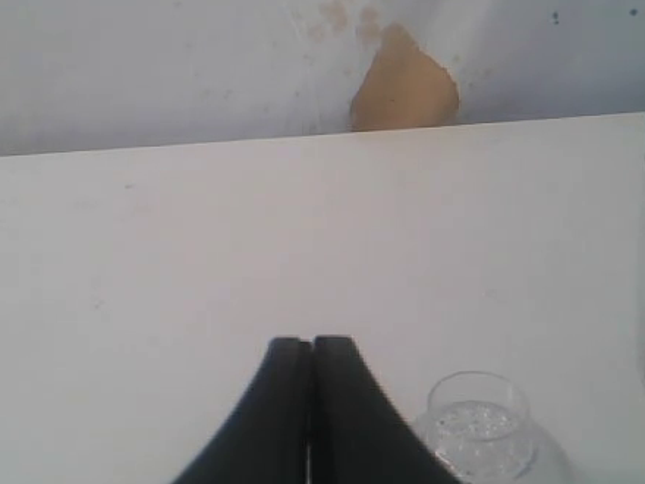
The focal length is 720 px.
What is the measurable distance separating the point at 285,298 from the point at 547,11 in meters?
0.37

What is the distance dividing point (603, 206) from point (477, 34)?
206mm

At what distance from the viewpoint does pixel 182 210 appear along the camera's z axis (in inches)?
23.25

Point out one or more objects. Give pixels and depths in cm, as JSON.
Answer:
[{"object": "white table", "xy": [97, 277], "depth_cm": 51.3}]

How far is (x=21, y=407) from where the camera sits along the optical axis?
0.41m

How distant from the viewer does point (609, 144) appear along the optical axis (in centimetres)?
63.3

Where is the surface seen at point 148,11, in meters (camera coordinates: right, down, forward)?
(-0.160, -0.212, 0.647)

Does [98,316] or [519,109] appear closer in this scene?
[98,316]

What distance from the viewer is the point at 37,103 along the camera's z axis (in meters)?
0.71

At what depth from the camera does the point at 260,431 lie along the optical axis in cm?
8.7

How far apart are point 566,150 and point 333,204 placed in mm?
215

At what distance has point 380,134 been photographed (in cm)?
69.2

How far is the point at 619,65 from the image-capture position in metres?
0.67

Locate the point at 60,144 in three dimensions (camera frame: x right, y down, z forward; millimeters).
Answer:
(-271, -101, 734)

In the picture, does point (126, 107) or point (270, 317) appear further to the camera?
point (126, 107)

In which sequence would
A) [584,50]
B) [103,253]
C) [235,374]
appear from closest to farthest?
[235,374]
[103,253]
[584,50]

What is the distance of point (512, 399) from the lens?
0.32 metres

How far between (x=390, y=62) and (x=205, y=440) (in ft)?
1.38
